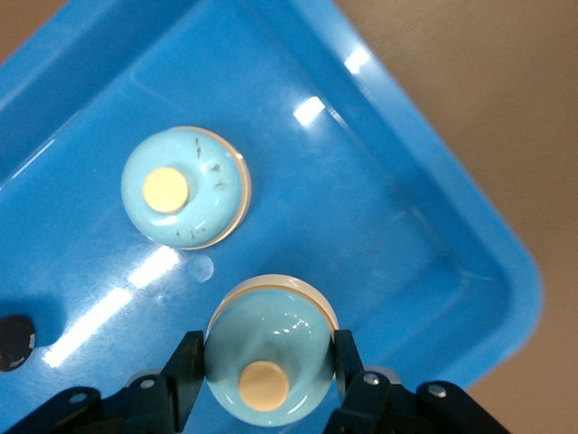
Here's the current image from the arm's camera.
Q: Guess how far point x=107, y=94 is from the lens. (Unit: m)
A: Looking through the camera, point x=107, y=94 is about 0.190 meters away.
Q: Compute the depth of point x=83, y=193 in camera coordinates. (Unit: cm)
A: The camera sees point x=83, y=193 at a depth of 19.6 centimeters.
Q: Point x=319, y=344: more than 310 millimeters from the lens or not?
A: No.
